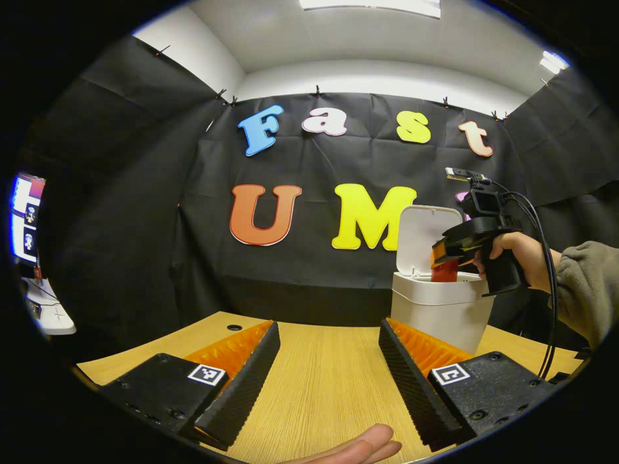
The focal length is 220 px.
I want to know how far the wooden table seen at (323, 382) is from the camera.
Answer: Approx. 32.4 cm.
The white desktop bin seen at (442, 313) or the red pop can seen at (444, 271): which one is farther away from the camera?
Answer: The red pop can.
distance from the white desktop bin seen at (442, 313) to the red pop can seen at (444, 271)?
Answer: Approx. 9.2 cm.
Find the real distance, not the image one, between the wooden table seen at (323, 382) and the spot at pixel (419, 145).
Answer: Approx. 106.5 cm.
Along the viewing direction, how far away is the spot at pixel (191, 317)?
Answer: Approx. 70.9 cm.
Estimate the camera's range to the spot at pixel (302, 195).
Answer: Approx. 82.6 cm.
